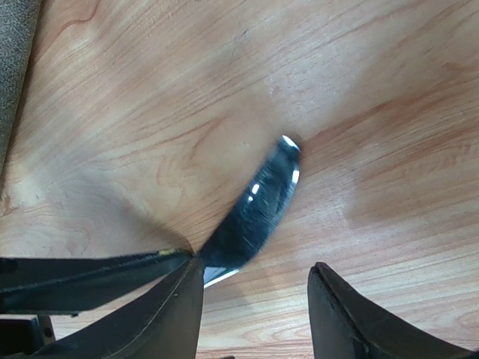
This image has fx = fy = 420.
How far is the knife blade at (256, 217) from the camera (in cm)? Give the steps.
Physical size ≈ 2.1 cm
Opposite edges: (235, 203), (274, 230)
Size in pixels = √((274 − 235)² + (230 − 203)²) = 47 px
Distance = focal length × physical size ÷ size in pixels = 420 × 2.1 ÷ 47 = 18.8 cm
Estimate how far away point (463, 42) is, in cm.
11.5
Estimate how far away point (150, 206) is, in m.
0.21
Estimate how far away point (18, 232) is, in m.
0.29
